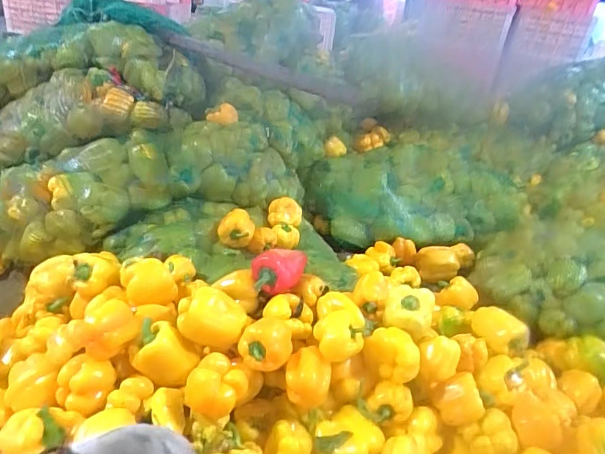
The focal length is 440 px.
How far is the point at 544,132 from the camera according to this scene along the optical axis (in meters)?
1.71

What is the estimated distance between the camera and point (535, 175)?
1.54 metres

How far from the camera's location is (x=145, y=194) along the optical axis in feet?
3.60

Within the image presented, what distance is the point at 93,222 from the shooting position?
1044 mm

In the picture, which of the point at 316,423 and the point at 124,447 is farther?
the point at 316,423

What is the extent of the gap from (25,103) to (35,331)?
2.228ft

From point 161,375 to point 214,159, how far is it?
60.6 cm

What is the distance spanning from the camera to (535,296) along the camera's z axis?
3.424 feet

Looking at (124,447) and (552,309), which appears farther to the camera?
(552,309)

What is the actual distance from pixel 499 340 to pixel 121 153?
958 mm

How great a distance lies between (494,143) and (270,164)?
0.92 m

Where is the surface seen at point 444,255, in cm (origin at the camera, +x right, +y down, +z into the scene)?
(39.5, 7.9, 123.6)

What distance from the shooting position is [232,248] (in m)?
1.05

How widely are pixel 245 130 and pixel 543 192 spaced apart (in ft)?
3.19

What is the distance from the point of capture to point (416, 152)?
1472 millimetres

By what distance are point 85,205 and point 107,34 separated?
529mm

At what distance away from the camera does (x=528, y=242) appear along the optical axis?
1078mm

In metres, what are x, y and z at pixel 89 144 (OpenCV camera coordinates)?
(-0.521, -0.202, 1.086)

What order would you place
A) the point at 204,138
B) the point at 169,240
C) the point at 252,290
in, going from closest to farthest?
the point at 252,290
the point at 169,240
the point at 204,138

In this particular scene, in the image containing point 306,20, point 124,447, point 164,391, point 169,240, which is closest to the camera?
point 124,447

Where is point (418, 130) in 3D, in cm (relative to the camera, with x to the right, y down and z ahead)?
(46.9, -39.0, 180.0)

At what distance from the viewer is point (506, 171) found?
153.9 centimetres
